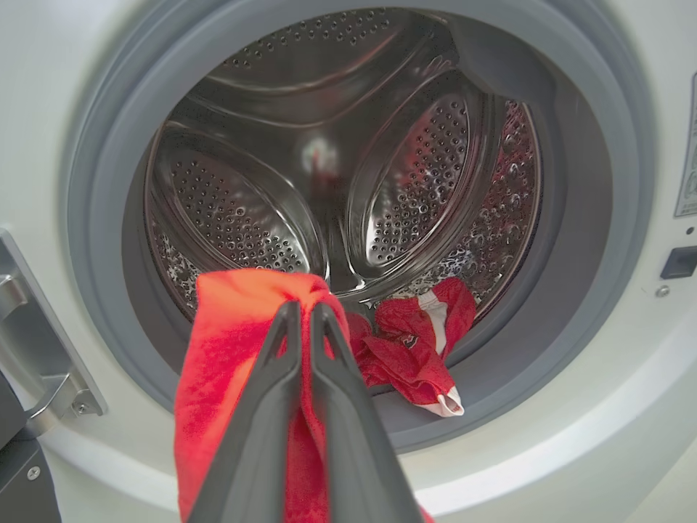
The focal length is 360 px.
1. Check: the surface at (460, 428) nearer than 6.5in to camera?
Nope
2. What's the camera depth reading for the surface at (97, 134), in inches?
5.3in from the camera.
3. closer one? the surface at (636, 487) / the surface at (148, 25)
The surface at (148, 25), by the look of it.
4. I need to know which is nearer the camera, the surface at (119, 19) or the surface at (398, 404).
The surface at (119, 19).
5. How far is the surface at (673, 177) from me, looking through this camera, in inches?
Approximately 7.2in.
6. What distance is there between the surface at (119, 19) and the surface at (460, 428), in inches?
Approximately 12.1in.
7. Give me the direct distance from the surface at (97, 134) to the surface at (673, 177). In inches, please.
Somewhere around 10.5in.
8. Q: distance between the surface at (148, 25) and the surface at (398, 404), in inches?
About 11.4in.
